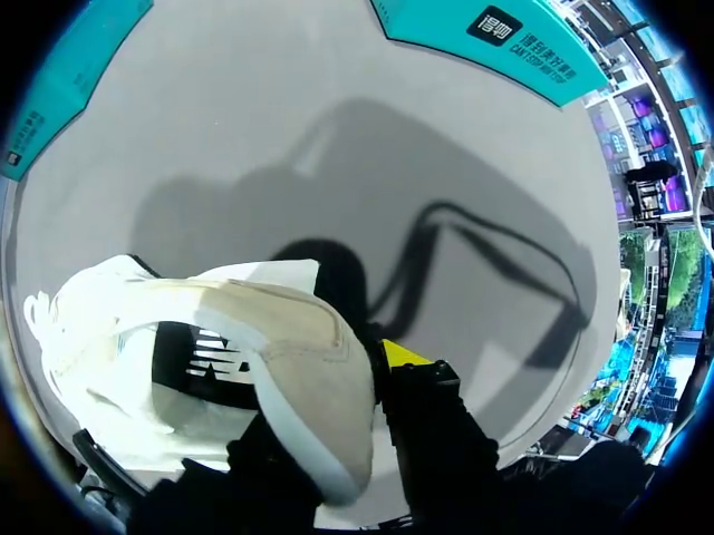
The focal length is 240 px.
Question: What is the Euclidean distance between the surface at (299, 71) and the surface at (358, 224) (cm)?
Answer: 15.0

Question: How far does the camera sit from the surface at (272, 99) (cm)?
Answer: 15.1

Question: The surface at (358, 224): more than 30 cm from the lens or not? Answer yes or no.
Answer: no

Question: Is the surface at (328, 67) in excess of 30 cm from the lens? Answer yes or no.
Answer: no

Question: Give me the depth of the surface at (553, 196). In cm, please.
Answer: 22.6

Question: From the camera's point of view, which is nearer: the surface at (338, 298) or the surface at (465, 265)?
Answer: surface at (338, 298)

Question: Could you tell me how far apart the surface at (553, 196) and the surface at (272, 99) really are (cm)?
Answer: 33.4

